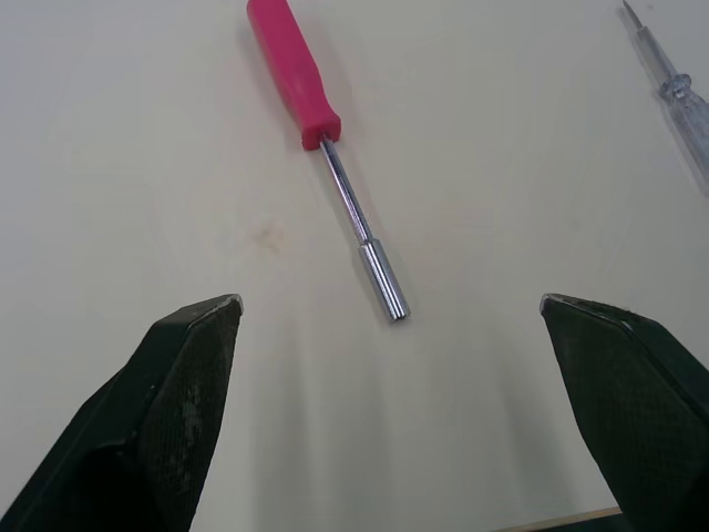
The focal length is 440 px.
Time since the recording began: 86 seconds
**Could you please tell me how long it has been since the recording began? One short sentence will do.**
It has been 86 seconds since the recording began.

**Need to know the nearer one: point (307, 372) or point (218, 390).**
Comparing how far point (307, 372) and point (218, 390) are from the camera, the nearer is point (218, 390).

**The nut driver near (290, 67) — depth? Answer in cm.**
Seen from the camera, the nut driver near (290, 67) lies at a depth of 19.4 cm.

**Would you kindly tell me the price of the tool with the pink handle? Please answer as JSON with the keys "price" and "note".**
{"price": null, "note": "The price can't be told from the photo."}

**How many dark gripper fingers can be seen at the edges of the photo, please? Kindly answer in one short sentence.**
Two dark gripper fingers can be seen.

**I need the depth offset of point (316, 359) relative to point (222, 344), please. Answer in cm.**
Point (316, 359) sits deeper in the scene than point (222, 344), by 7.6 cm.

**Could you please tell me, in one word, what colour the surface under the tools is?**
White

